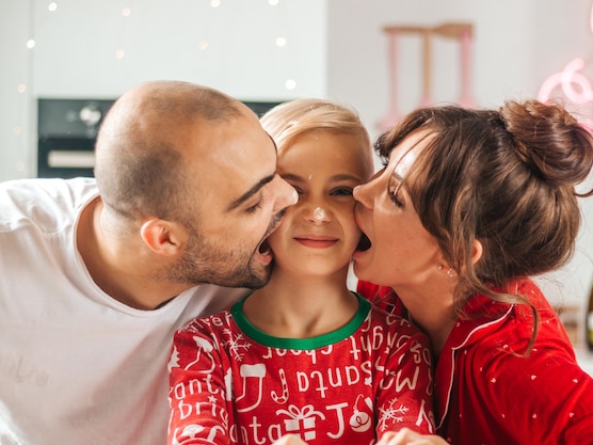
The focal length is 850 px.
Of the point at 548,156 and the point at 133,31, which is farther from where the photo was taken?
the point at 133,31

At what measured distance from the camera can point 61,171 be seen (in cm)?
313

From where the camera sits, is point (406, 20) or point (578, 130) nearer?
point (578, 130)

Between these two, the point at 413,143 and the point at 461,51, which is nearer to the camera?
the point at 413,143

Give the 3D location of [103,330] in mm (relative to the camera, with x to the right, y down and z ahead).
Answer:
(-299, 167, 1321)

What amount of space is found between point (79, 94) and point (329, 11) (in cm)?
102

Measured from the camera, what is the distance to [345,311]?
127 cm

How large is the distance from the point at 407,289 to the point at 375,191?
0.19 meters

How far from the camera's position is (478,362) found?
1.16 m

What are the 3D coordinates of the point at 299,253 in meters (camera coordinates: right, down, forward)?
(0.00, 0.04, 1.23)

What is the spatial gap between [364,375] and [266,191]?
0.29 m

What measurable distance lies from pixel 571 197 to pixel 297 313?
44 cm

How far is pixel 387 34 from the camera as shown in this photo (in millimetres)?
3364

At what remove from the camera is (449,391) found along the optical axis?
116 cm

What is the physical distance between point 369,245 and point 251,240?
0.66 feet

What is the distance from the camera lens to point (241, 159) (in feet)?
3.93

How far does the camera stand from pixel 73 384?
52.7 inches

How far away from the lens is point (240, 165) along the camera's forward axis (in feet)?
3.94

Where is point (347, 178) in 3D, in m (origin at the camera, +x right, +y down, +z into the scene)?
(0.07, -0.06, 1.25)

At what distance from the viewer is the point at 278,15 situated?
3158 millimetres

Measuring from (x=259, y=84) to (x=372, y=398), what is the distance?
215 centimetres
